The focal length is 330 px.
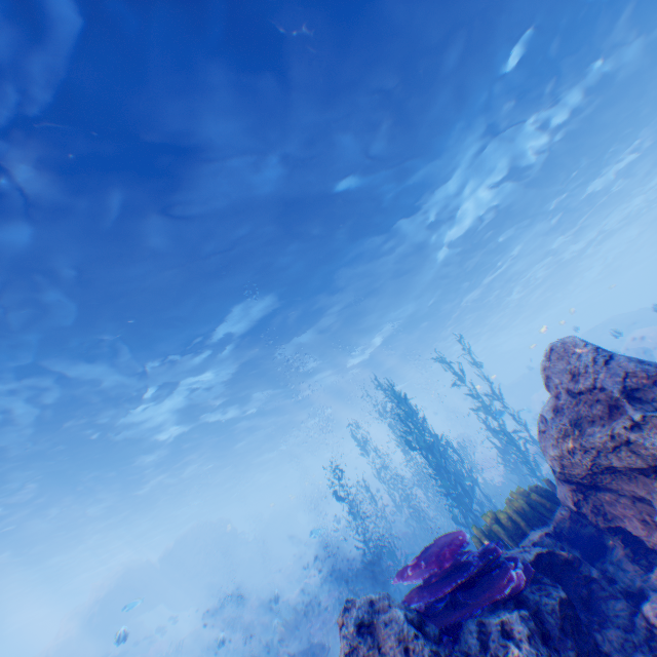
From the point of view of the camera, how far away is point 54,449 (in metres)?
15.7

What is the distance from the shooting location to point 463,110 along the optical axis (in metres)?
11.0

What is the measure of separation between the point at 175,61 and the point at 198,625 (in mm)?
34835

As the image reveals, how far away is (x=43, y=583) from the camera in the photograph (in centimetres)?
3644

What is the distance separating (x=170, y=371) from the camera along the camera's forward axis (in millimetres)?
15086

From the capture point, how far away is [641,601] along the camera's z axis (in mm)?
3783

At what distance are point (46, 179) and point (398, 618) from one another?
977 centimetres

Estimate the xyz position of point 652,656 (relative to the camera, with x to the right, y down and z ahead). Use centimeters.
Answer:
(319, 323, 323)

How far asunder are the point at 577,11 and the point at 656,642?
15155 millimetres

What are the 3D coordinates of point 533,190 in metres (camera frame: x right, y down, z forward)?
(11.12, -7.50, 17.84)

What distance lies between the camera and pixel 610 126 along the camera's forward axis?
53.7 ft

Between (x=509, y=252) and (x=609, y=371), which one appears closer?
(x=609, y=371)

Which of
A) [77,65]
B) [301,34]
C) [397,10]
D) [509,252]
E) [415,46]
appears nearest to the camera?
[77,65]

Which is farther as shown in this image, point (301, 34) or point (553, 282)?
point (553, 282)

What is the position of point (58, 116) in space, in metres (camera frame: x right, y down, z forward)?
(-5.21, -4.09, 6.33)

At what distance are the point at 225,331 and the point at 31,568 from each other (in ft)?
112

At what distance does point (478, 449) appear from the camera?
30.8m

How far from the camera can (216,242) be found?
414 inches

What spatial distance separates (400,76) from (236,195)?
5.59 m

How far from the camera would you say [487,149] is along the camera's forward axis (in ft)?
43.4

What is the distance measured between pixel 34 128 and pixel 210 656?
2865 centimetres

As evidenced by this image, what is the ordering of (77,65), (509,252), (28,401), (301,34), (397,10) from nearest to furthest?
(77,65) < (301,34) < (397,10) < (28,401) < (509,252)

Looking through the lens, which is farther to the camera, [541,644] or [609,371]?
[609,371]
